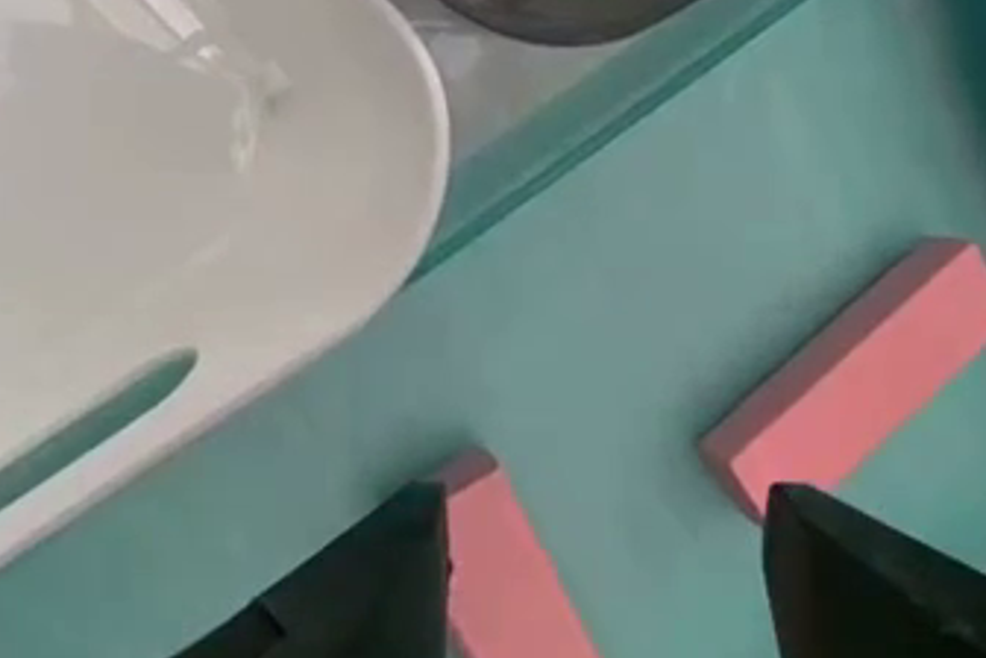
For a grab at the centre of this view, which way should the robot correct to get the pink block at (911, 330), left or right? right
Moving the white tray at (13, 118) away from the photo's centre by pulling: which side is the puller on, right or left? left
